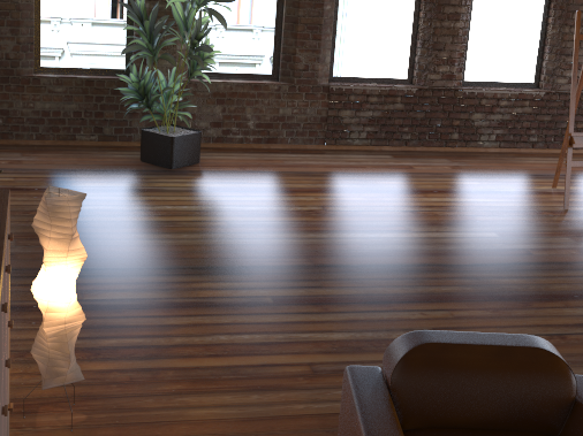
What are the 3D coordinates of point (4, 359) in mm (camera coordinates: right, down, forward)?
(-977, 481, 3476)

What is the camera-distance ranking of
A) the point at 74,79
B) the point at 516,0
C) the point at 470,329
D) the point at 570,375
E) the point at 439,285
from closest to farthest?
the point at 570,375, the point at 470,329, the point at 439,285, the point at 74,79, the point at 516,0

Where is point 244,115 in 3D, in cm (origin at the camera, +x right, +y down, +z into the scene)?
(-47, -104, 1033)

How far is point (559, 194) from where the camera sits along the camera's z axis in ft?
31.0

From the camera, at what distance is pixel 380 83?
35.1 ft

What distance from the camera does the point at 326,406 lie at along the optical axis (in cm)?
508

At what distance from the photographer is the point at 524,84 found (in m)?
11.1

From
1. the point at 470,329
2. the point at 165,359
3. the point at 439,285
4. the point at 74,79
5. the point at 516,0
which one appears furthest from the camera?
the point at 516,0

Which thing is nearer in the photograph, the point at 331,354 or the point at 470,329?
the point at 331,354

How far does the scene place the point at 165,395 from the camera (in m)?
5.07

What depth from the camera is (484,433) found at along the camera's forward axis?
4.06 m

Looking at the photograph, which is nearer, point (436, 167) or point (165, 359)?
point (165, 359)

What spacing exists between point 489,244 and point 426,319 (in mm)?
1752

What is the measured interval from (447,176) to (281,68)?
6.63 feet

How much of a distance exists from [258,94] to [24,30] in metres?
2.37

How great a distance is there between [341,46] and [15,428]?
6706 millimetres

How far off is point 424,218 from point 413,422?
14.7 ft

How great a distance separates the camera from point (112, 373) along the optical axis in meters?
5.26

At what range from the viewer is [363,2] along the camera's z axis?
10422 millimetres

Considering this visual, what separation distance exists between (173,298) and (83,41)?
4415 millimetres

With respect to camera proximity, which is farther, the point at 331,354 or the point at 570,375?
the point at 331,354

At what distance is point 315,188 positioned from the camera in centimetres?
908

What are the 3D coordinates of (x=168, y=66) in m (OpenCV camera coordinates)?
(-1.21, -1.50, 10.00)
